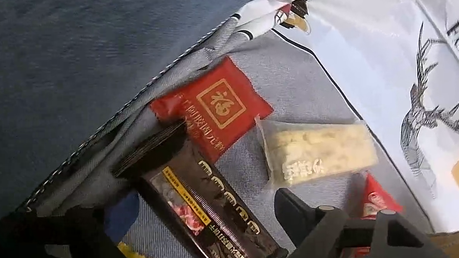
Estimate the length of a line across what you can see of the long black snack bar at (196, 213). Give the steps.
Actual size ≈ 4.4 cm
Endpoints: (173, 232), (231, 187)
Apparent size = √((231 − 173)² + (232 − 187)²) = 73 px
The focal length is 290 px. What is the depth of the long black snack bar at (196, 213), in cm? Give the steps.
Distance = focal length × actual size / apparent size = 290 × 4.4 / 73 = 17.5 cm
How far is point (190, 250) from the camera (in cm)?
15.2
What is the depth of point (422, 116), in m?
0.334
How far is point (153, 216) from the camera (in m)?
0.163
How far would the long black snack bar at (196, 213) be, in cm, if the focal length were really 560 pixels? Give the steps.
Distance = focal length × actual size / apparent size = 560 × 4.4 / 73 = 33.8 cm
